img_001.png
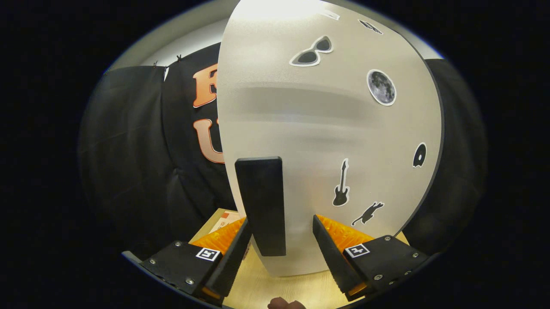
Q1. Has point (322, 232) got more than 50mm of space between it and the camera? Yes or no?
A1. Yes

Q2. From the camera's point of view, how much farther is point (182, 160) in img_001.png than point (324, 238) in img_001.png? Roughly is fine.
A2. 601mm.

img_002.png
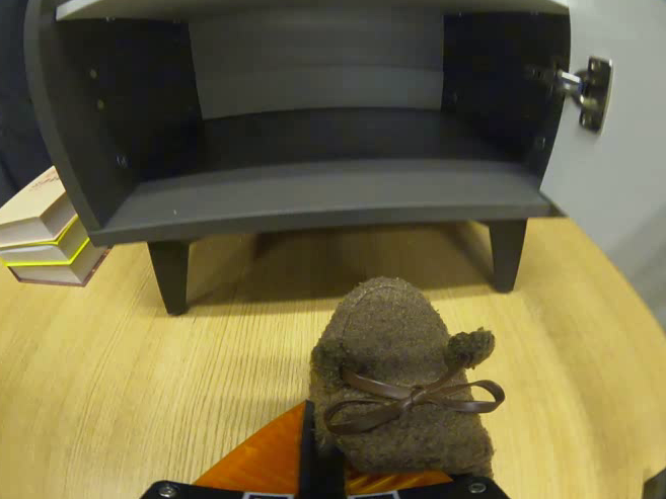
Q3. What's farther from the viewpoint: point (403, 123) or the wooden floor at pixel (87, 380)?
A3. Point (403, 123) is the farther one.

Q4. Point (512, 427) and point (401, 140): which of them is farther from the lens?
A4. Point (401, 140).

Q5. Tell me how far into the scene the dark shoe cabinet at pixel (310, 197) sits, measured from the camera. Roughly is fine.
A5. The depth is 187mm.

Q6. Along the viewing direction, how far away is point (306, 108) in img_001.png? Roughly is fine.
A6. The depth is 113mm.

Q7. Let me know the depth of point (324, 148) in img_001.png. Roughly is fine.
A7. Close to 125mm.

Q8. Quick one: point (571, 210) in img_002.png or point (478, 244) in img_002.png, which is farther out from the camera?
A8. point (478, 244) in img_002.png

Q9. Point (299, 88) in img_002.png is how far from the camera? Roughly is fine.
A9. It's about 343mm away.

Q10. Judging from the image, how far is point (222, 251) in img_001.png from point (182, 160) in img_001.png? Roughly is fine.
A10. About 828mm apart.

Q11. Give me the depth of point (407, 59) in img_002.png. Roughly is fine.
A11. Depth: 330mm.

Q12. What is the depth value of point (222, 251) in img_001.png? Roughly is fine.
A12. Estimated at 75mm.

